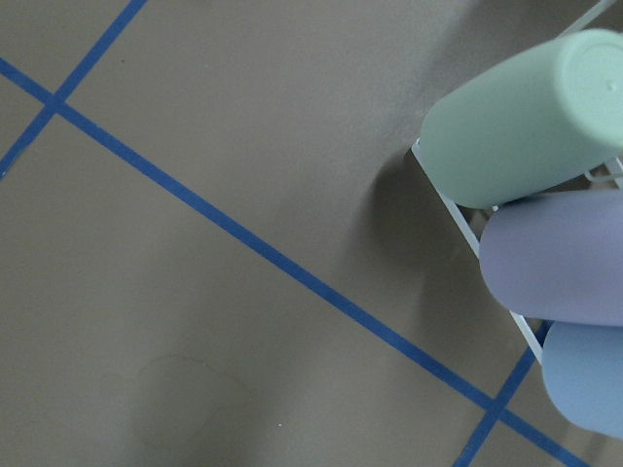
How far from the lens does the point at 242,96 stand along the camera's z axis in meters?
0.343

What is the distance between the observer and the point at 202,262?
0.332 metres

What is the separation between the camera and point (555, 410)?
326mm

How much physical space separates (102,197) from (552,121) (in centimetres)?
29.7

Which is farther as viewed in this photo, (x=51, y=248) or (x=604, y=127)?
(x=51, y=248)

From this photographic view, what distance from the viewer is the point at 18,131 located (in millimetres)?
338

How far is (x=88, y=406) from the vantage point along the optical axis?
322 mm

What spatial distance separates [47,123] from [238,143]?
14.5 cm

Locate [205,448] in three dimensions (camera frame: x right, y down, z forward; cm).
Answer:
(-7.6, 15.4, 32.0)

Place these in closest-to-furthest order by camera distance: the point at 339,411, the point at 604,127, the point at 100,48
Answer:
the point at 604,127
the point at 339,411
the point at 100,48

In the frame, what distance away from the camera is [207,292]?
330 millimetres

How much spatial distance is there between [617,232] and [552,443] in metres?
0.202

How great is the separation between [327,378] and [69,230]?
219 mm

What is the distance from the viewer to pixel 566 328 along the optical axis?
0.265 meters

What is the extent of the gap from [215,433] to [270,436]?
0.039 meters

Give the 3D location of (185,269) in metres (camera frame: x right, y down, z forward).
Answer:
(-0.093, 0.028, 0.331)

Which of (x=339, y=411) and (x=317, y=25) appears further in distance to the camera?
(x=317, y=25)

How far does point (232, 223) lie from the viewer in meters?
0.334

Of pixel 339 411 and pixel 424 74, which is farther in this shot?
pixel 424 74

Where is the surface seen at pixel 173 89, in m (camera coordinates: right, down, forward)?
(-0.105, -0.109, 0.343)

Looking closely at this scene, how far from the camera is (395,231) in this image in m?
0.335

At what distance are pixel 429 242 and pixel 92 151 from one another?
0.859 ft

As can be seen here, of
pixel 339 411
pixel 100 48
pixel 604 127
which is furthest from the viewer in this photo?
pixel 100 48
